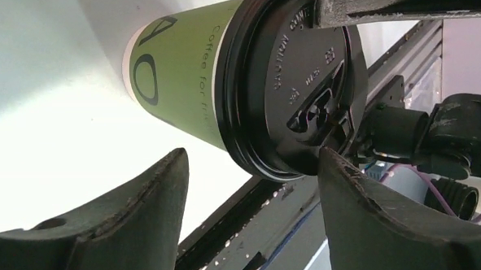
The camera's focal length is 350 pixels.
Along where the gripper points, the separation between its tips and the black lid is 1.1 cm.
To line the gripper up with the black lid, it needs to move 1.5 cm to the right.
